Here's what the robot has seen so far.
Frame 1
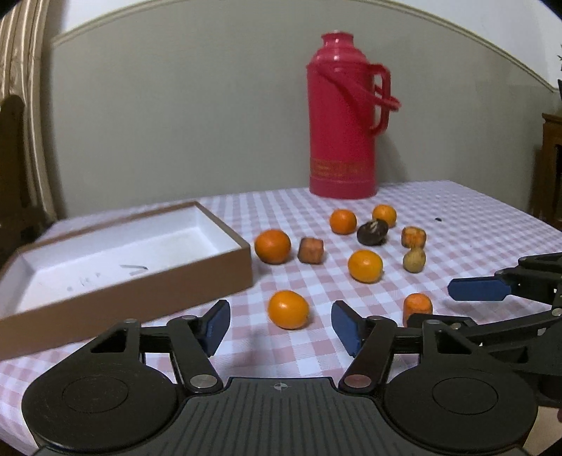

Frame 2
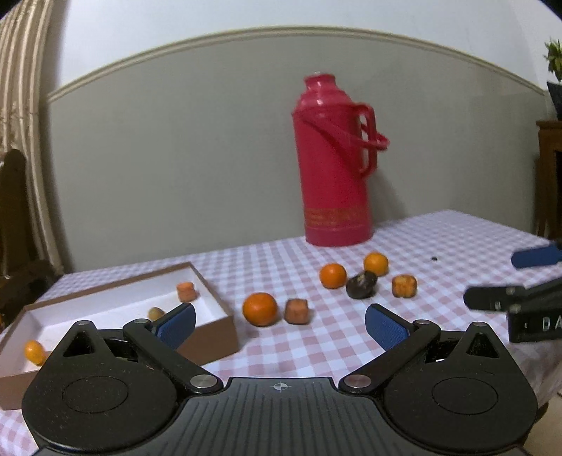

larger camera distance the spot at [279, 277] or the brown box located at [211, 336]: the spot at [279, 277]
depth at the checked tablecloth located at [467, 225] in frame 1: 0.37 meters
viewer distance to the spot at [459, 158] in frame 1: 0.68 meters
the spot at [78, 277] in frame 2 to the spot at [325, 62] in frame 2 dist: 0.84 meters
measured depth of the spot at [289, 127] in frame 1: 0.59 meters
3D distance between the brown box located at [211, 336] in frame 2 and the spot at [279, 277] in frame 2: 0.20 meters
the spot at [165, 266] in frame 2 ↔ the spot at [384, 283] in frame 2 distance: 0.45 meters
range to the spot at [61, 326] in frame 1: 0.17 meters
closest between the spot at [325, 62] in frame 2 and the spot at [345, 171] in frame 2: the spot at [345, 171] in frame 2
